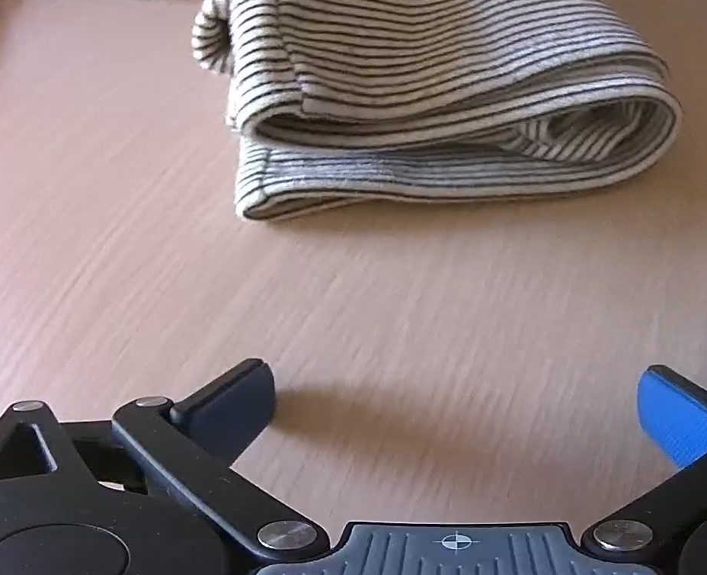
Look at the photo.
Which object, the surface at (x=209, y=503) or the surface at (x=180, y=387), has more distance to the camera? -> surface at (x=180, y=387)
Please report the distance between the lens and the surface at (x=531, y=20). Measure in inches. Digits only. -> 6.7
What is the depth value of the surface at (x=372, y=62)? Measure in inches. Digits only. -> 6.4
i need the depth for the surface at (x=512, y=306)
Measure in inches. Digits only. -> 6.9
